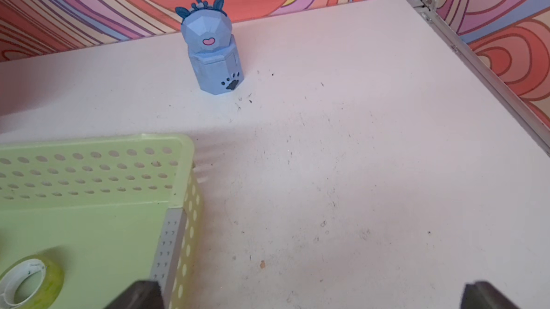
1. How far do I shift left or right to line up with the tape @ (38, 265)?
Left by 238 millimetres.
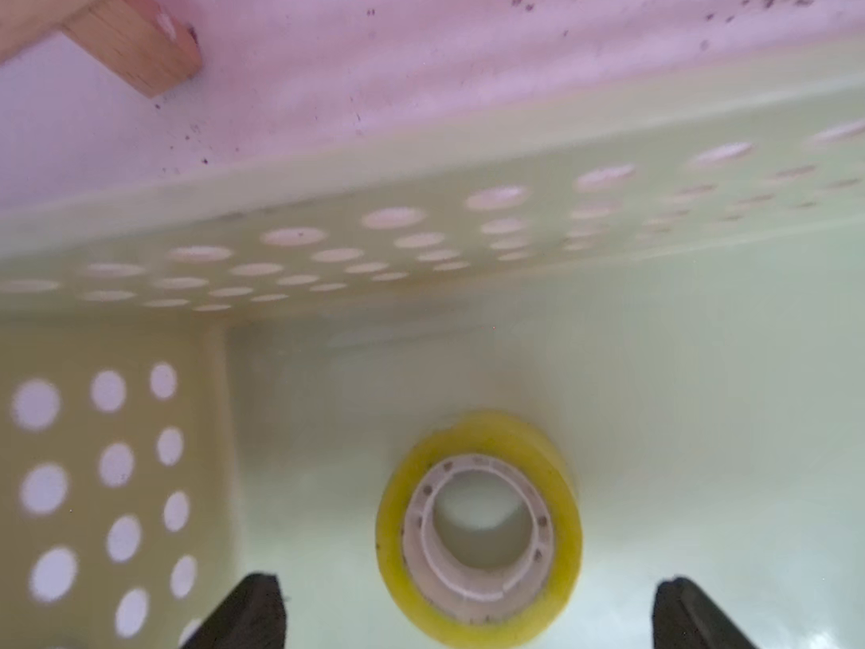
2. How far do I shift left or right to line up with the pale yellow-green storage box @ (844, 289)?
Right by 91 millimetres.
